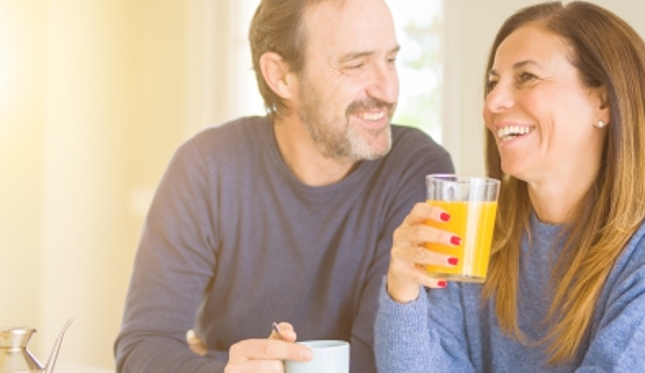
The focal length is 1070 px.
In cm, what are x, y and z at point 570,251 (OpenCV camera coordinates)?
(37, 10, 157)

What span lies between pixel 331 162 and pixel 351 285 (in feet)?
0.81

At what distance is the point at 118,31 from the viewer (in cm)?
526

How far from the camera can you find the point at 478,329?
5.37 feet

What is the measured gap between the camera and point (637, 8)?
3.03m

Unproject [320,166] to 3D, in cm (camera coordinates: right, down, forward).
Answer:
(0, -4, 200)

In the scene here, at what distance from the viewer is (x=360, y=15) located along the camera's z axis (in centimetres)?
197

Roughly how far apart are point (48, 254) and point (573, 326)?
381 cm

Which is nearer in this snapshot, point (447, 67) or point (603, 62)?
point (603, 62)

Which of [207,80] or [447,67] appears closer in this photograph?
[447,67]

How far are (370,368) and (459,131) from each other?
2376 millimetres

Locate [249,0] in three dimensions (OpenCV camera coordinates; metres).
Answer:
(-0.34, -0.86, 4.97)

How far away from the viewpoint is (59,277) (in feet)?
16.3

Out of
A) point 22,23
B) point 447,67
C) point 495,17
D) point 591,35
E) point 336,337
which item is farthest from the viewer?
point 22,23

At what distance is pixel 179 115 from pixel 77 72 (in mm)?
511

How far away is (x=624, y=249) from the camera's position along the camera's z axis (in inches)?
57.9

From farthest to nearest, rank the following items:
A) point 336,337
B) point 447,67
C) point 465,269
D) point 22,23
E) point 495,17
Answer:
point 22,23 > point 447,67 > point 495,17 > point 336,337 > point 465,269

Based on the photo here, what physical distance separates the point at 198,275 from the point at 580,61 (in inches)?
29.7

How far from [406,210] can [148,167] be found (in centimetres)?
351

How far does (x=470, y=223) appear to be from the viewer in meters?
1.34

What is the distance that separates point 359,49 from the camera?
1.97 meters

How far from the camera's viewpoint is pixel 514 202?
5.56 ft

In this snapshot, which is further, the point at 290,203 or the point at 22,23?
the point at 22,23
